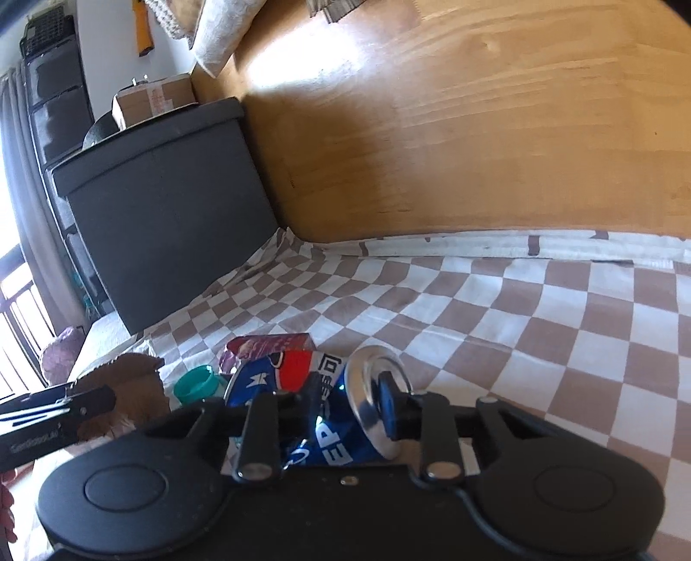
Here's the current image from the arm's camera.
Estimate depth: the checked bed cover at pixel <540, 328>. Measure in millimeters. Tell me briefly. The camera is 200 mm from the checked bed cover at pixel <540, 328>.
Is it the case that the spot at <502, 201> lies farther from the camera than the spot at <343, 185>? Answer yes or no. No
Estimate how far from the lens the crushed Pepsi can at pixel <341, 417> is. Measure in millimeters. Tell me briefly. Estimated at 118 mm.
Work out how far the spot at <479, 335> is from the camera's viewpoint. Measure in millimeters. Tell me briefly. About 224 mm from the camera.
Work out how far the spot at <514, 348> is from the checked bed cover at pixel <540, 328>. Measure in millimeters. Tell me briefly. It comes to 27 mm.
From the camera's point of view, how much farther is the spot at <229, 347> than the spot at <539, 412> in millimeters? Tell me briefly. Around 136 mm deeper.
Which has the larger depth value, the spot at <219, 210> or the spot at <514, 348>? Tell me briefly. The spot at <219, 210>.
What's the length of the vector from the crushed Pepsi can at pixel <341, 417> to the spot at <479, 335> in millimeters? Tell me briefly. I get 145 mm.
